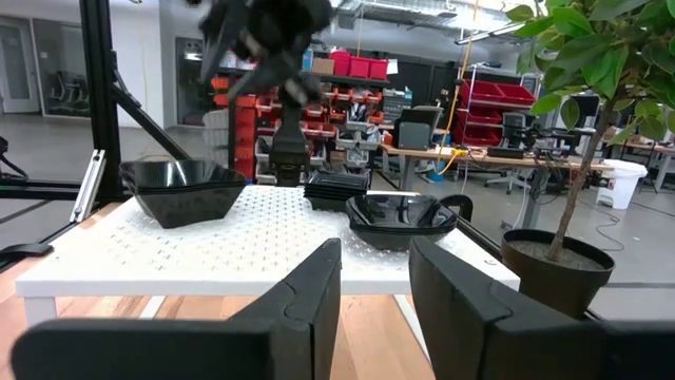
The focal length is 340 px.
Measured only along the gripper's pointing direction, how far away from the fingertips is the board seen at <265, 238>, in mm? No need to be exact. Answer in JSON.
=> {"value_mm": 144}
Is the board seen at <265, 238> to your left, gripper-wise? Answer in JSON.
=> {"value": true}
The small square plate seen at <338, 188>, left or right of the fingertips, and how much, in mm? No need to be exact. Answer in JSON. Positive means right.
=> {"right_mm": -11}
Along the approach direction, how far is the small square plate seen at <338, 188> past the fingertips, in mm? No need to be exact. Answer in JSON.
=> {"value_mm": 233}
